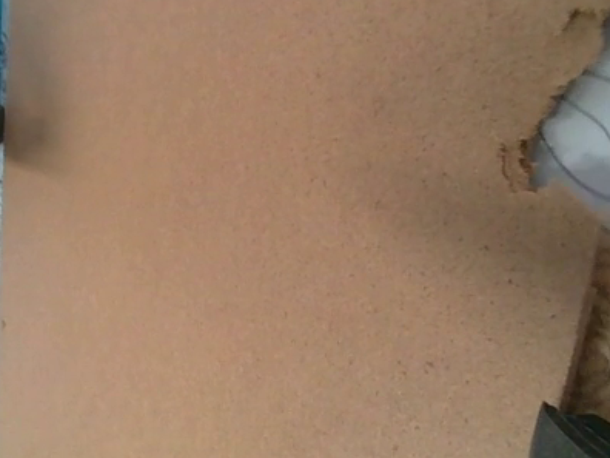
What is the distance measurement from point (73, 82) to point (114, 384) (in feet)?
0.377

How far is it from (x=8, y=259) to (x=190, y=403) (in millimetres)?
193

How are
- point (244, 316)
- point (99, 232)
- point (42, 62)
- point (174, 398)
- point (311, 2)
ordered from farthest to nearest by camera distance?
1. point (42, 62)
2. point (99, 232)
3. point (174, 398)
4. point (244, 316)
5. point (311, 2)

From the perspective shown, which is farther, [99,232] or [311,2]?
[99,232]

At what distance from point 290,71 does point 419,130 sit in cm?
4.0

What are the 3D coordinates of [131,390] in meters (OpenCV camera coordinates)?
(-0.058, 0.054, 0.215)

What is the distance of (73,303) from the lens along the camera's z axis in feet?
0.841

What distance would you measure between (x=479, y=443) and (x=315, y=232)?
5.3cm

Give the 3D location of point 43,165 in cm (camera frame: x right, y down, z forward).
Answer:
(-11.4, -2.8, 28.2)

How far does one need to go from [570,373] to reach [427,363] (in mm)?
26

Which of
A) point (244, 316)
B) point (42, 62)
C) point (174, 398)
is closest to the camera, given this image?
point (244, 316)

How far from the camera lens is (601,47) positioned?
3.67 inches

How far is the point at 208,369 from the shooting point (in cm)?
17.6

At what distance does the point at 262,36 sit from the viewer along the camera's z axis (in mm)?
152

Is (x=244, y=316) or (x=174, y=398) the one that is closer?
(x=244, y=316)

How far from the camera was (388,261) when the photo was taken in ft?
0.404

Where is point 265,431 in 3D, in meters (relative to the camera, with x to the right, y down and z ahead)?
(-0.010, 0.048, 0.156)

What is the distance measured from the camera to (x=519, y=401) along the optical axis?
0.338ft

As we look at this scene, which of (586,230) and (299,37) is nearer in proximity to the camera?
(586,230)

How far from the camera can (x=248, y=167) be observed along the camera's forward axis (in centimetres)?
15.8

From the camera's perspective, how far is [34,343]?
0.300 m

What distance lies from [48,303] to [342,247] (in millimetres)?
193

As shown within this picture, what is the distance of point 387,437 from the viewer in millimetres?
125
